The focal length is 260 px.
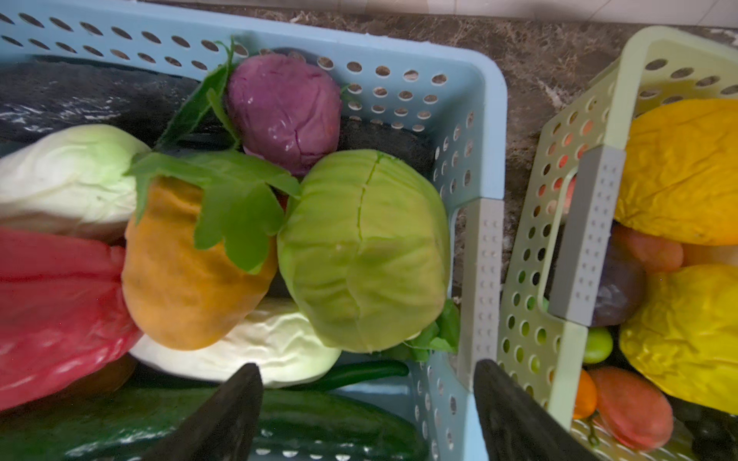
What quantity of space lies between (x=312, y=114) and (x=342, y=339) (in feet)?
0.311

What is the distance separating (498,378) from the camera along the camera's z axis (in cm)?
8.1

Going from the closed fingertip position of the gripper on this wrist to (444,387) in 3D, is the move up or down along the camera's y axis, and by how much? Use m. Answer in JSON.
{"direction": "down", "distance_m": 0.026}

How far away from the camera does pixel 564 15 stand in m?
0.228

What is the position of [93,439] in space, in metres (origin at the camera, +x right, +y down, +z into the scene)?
(-0.125, 0.089, 0.116)

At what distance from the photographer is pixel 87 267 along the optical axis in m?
0.108

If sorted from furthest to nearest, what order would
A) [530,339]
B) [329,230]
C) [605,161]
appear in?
[530,339] → [605,161] → [329,230]

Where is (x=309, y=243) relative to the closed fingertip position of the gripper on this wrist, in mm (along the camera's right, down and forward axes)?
(-23, -45, 8)

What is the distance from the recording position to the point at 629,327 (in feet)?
0.503

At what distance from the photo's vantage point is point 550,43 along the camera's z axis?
0.721 feet

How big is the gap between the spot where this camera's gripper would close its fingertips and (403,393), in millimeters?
112

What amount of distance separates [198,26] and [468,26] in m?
0.204

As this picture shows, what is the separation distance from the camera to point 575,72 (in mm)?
218

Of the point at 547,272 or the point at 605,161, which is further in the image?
the point at 547,272

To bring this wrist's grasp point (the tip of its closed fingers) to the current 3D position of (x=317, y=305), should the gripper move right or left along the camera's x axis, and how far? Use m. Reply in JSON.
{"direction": "left", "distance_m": 0.019}

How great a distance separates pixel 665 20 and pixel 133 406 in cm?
46.7

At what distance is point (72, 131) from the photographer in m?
0.114

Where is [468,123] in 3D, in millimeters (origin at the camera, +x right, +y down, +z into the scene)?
(53, -53, 138)

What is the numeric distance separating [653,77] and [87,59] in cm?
32.8

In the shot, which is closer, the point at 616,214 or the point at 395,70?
the point at 395,70

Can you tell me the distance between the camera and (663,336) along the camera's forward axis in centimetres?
13.1

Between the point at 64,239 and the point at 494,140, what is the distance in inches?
7.61

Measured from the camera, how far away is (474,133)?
0.128m

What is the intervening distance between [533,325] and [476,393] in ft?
0.253

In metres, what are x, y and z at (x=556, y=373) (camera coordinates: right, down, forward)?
(0.081, 0.059, 0.112)

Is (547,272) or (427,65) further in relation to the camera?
(547,272)

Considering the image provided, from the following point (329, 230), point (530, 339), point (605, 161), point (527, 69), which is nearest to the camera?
point (329, 230)
